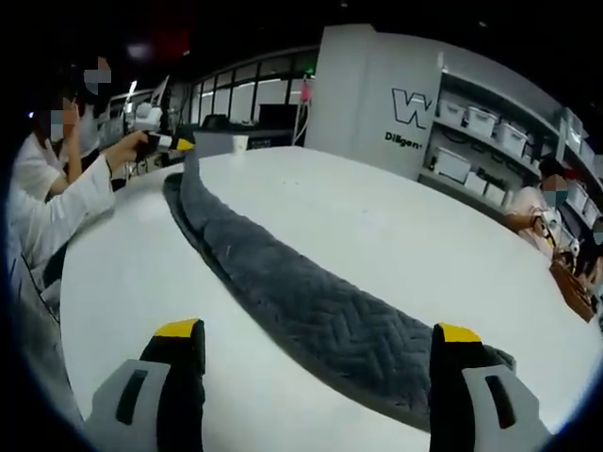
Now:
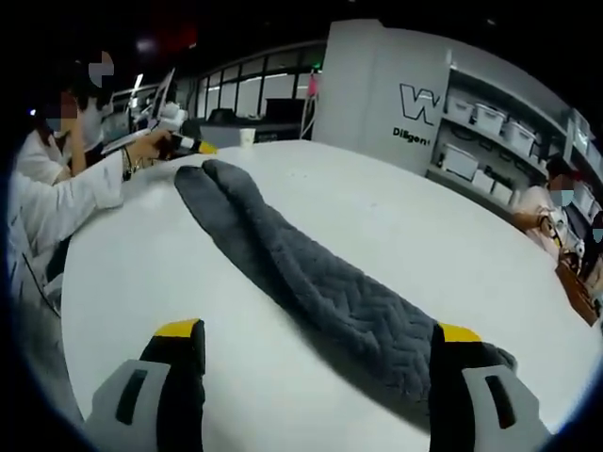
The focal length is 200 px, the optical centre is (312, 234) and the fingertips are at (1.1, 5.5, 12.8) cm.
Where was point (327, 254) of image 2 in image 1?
[317, 270]
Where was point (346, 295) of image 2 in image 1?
[344, 316]
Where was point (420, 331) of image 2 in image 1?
[420, 345]
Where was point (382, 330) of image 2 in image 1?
[383, 351]
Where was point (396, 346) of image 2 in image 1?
[398, 366]
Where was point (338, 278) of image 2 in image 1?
[333, 299]
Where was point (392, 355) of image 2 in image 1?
[395, 376]
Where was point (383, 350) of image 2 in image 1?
[386, 372]
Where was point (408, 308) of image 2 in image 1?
[407, 322]
